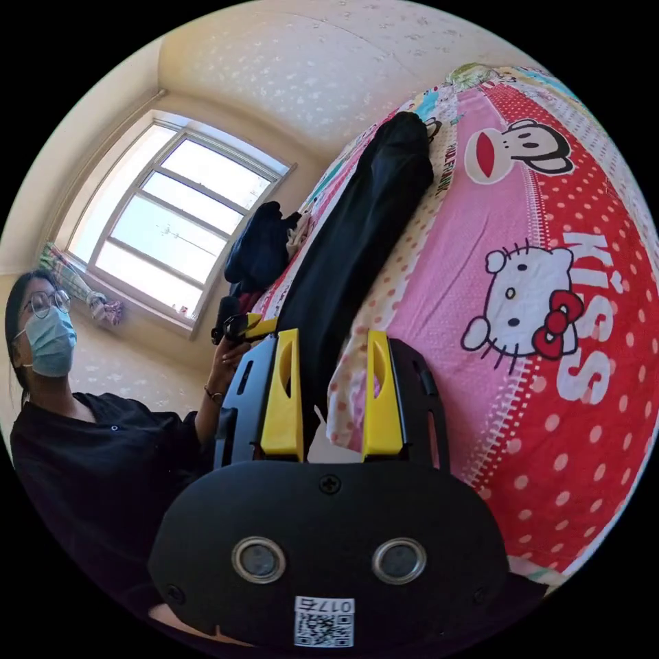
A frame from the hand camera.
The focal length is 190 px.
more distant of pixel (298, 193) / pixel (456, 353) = pixel (298, 193)
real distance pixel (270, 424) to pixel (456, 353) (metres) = 0.098
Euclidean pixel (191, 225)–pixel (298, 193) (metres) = 0.954
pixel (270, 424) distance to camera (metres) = 0.066
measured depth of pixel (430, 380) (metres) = 0.081
